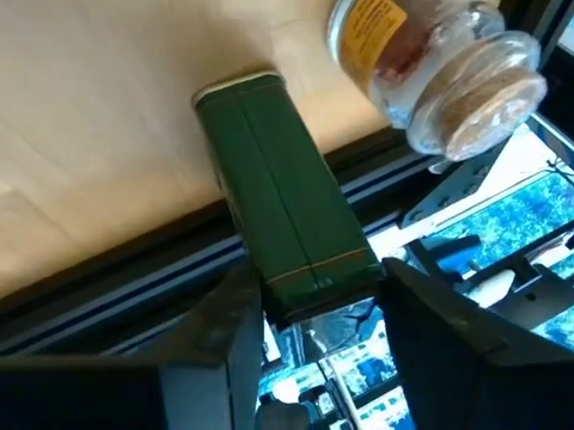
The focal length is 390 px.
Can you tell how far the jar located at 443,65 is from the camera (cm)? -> 10.6
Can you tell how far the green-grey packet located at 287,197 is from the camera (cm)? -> 10.6
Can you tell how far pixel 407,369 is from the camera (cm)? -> 8.6
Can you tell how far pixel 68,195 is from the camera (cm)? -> 13.6
